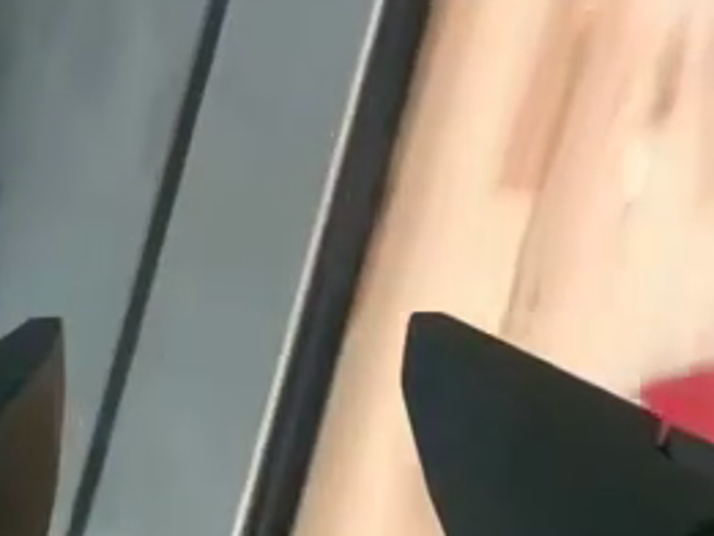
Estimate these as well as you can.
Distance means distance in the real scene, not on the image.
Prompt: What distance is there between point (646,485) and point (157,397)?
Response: 2070 mm.

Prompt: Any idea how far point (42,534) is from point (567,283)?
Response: 383 mm.

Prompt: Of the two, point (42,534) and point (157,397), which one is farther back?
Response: Point (157,397).

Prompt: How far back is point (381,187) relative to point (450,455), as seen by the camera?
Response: 438 mm.

